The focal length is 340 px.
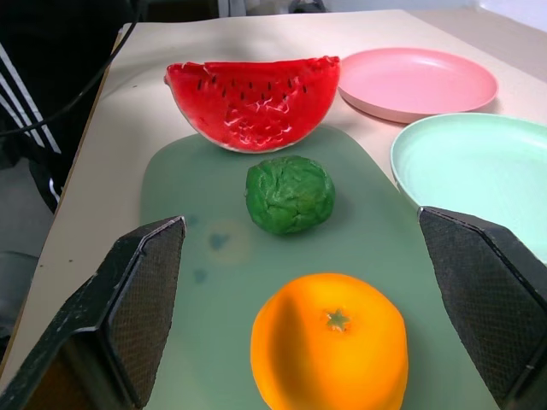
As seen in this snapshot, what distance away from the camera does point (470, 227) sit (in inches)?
3.02

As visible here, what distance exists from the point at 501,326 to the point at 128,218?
9.68 inches

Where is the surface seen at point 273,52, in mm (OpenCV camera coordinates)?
(6, -246, 539)

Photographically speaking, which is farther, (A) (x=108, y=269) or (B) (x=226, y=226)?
(B) (x=226, y=226)

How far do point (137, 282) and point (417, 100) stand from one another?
417 mm

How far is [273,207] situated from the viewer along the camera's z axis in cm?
21.6

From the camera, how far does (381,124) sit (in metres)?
0.36

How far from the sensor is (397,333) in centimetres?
14.0

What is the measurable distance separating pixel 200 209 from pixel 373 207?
0.13 m

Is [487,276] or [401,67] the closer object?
[487,276]

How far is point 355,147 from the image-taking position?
325mm

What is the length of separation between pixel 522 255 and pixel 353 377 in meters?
0.09

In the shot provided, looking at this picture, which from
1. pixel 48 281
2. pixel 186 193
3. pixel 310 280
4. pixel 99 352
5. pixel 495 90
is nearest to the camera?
pixel 99 352

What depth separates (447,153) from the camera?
31.5 cm

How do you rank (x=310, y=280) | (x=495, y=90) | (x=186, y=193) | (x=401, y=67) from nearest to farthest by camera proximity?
(x=310, y=280) → (x=186, y=193) → (x=495, y=90) → (x=401, y=67)

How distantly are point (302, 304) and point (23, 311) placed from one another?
171mm

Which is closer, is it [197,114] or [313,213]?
[313,213]

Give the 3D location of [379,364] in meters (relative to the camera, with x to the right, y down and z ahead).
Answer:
(0.044, 0.063, 0.132)

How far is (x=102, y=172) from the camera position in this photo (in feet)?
0.99

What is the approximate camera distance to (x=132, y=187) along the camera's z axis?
0.28 metres

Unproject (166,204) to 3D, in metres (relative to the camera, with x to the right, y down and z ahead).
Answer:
(-0.082, 0.000, 0.268)

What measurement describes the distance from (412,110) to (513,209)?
6.52 inches

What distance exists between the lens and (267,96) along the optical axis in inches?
11.82
